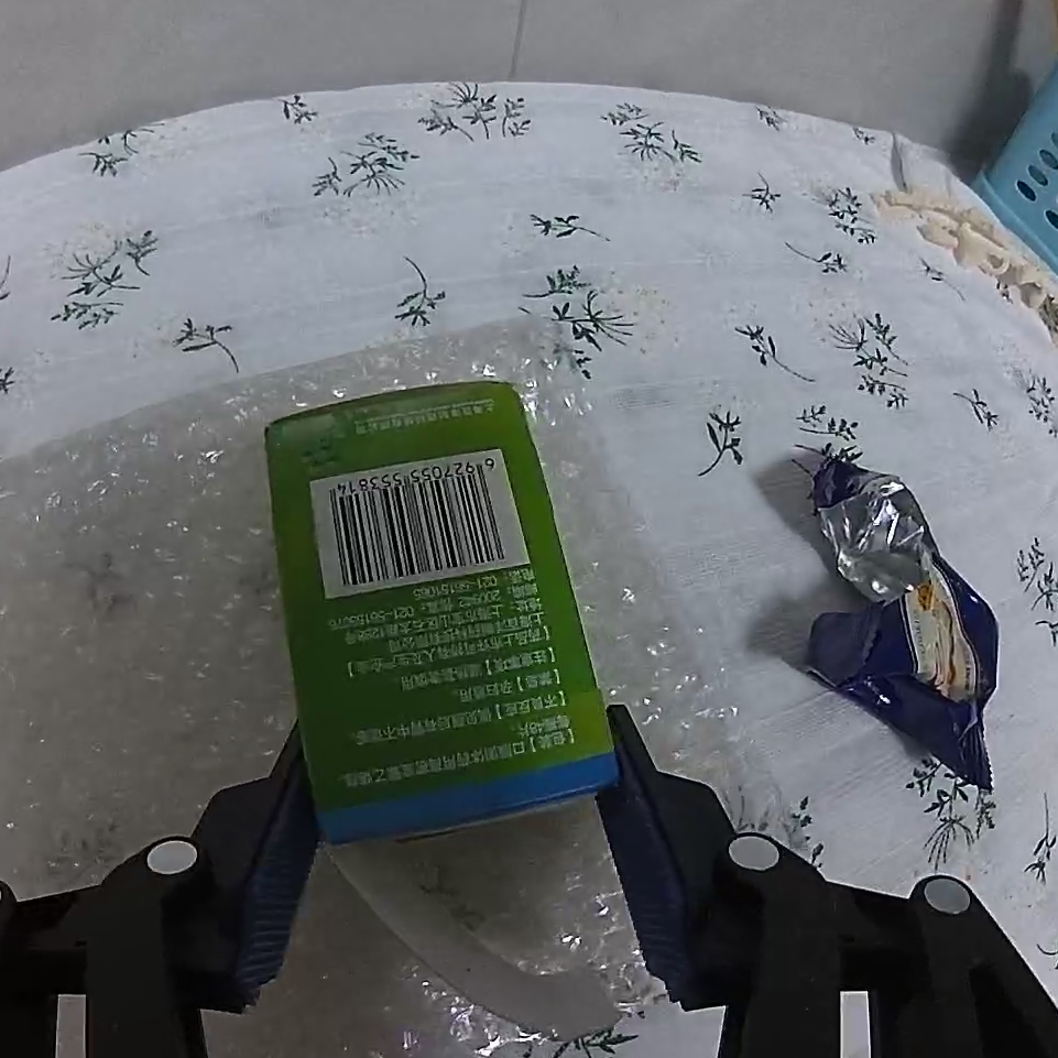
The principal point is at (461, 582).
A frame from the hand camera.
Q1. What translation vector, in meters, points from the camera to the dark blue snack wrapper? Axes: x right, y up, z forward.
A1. [0.109, -0.021, 0.134]

